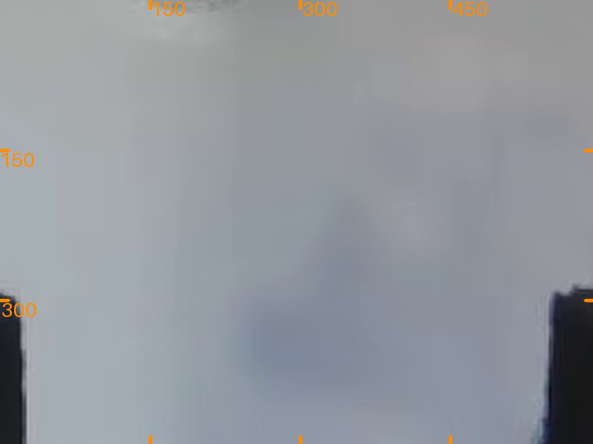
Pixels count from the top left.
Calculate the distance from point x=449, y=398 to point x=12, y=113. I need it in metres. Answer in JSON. {"estimate_m": 0.200}
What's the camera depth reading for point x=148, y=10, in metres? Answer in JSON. {"estimate_m": 0.446}
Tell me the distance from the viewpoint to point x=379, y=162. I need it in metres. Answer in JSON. {"estimate_m": 0.451}
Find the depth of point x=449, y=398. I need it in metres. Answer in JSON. {"estimate_m": 0.427}
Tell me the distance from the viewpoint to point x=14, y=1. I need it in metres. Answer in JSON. {"estimate_m": 0.432}
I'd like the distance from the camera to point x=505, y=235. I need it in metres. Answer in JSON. {"estimate_m": 0.456}
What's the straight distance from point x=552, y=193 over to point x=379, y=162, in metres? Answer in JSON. {"estimate_m": 0.077}
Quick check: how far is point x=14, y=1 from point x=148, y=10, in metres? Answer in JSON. {"estimate_m": 0.055}
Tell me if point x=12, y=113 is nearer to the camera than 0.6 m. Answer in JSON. {"estimate": true}
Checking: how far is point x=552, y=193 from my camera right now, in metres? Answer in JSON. {"estimate_m": 0.468}
